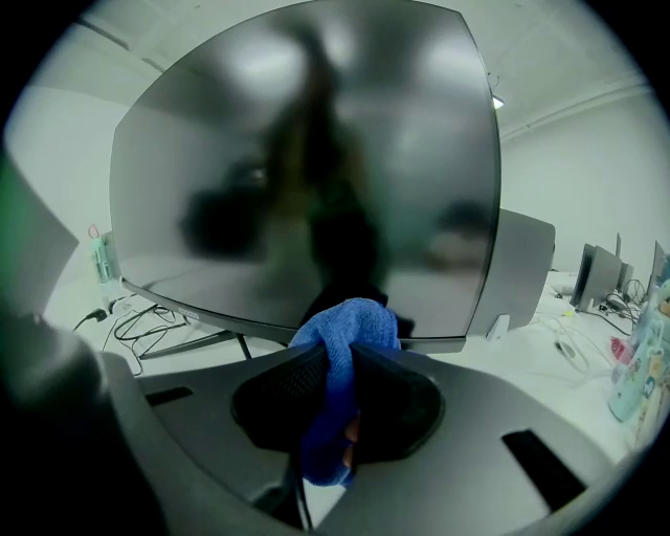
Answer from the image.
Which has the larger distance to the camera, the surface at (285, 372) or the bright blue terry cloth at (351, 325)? The bright blue terry cloth at (351, 325)
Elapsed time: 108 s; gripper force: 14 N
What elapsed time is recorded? The recorded elapsed time is 108 s.
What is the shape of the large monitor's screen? Roughly rectangular
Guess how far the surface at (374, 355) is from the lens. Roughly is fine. ~0.08 m
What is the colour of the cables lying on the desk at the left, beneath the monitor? The cables are black.
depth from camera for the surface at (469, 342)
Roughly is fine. ~0.22 m
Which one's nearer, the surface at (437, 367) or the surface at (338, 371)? The surface at (437, 367)
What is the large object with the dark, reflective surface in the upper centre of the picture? It is a computer monitor.
